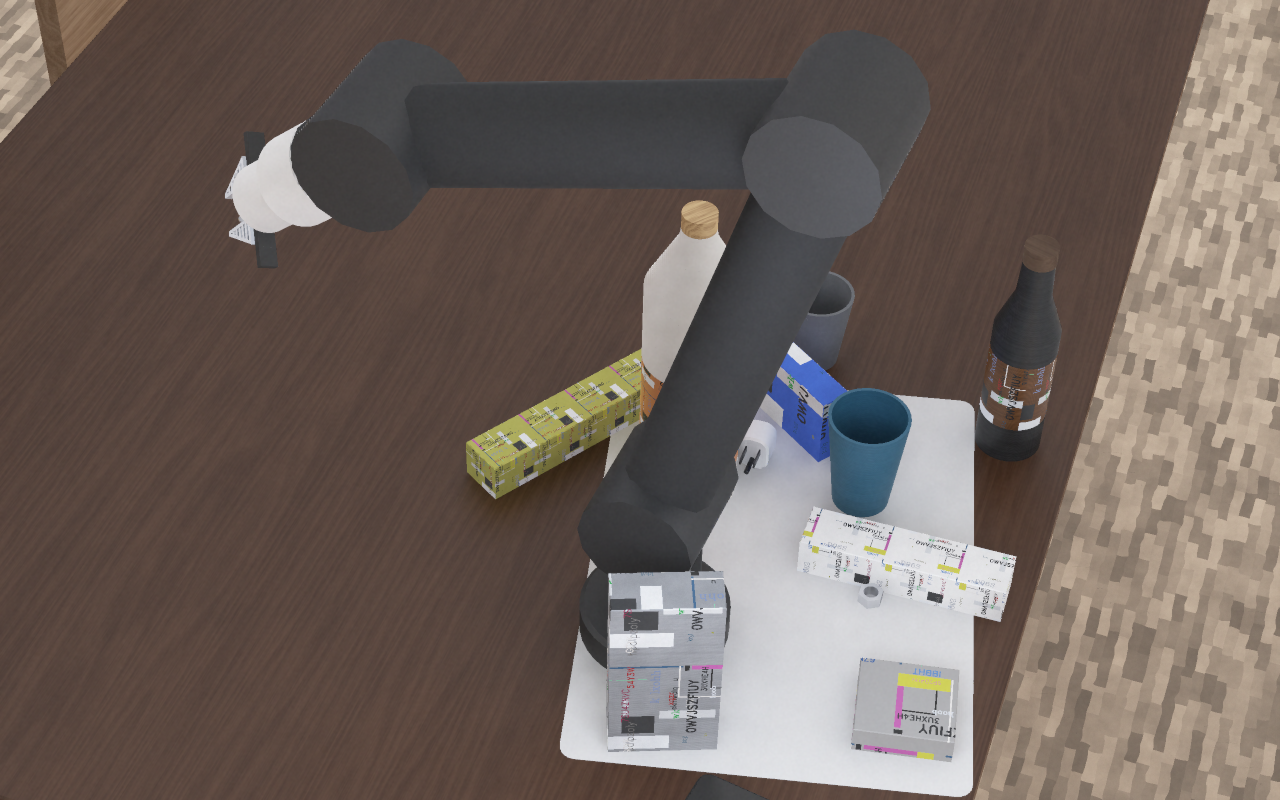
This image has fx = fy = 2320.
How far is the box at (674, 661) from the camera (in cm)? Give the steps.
Physical span ≈ 8.9 cm
Opposite edges: (607, 660), (722, 662)
Span in the image = √((722 - 607)² + (662 - 660)²) = 115 px
Distance = focal length · physical span / span in the image = 2320 · 8.9 / 115 = 179.5 cm
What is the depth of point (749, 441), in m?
2.08
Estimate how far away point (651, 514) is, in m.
1.79
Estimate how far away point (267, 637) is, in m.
1.95
